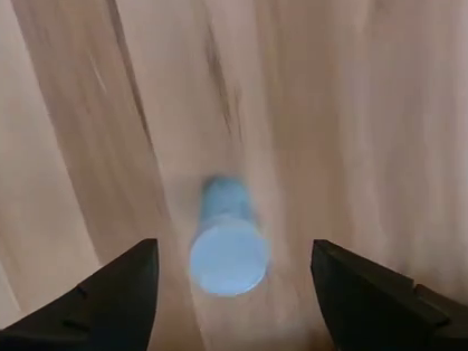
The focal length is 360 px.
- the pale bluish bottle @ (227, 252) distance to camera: 5 inches.
